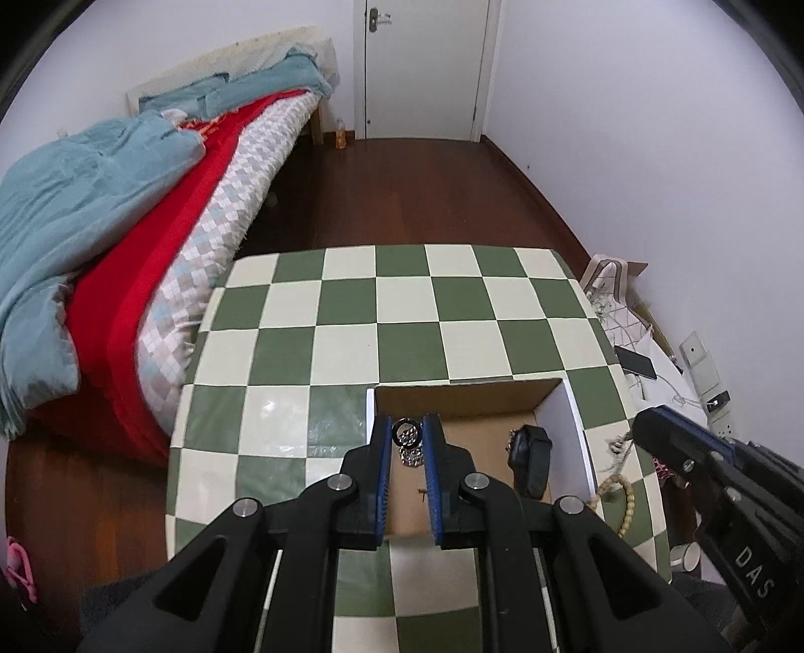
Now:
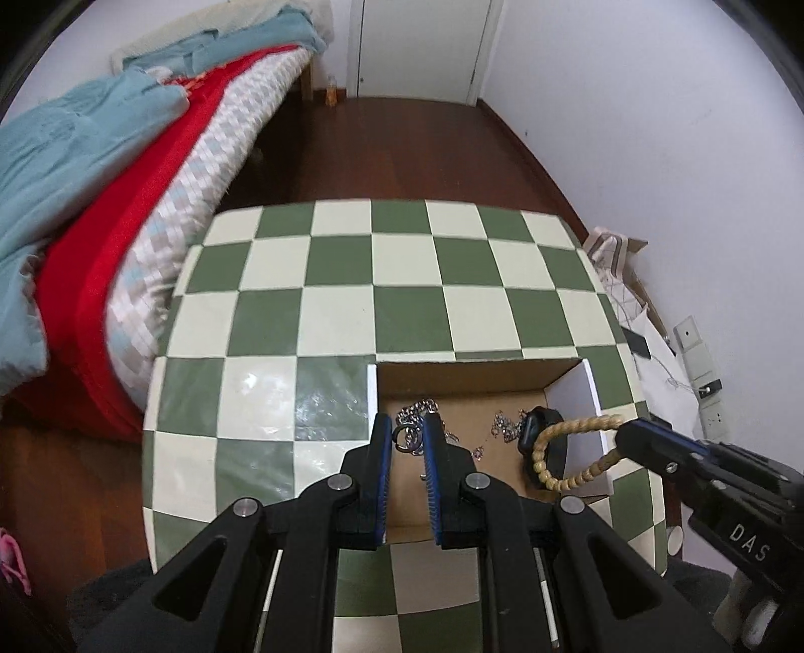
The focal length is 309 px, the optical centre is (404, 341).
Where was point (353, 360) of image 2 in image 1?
[359, 388]
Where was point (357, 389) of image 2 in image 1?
[362, 413]
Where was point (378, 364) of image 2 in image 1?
[378, 387]
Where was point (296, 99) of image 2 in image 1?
[306, 143]
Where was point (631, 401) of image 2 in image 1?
[623, 417]
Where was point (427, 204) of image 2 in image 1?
[426, 247]
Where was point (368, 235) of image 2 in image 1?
[373, 278]
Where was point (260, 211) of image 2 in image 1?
[276, 258]
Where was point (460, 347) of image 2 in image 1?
[454, 375]
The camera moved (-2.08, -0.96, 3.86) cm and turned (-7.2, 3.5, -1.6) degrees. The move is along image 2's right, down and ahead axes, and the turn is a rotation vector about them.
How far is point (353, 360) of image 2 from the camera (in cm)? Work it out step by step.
In image 1: (359, 388)
Lens distortion: small
Without the rotation = (359, 388) rotated by (7.2, -3.5, 1.6) degrees = (339, 348)
Parallax in x = 339 - 353 = -14 px
Pixels from centre = 339 - 404 = -65 px
Depth = (focal length * move right - pixels from centre * move ahead) / parallax = (309 * (-2.08) - (-65) * 3.86) / (-14) = (-642.72 - (-250.9)) / (-14) = -391.82 / (-14) = 28.0 cm
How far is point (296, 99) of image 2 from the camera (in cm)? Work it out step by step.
In image 1: (306, 143)
Lens distortion: too large to triangulate
Depth by eye: about 153.0 cm
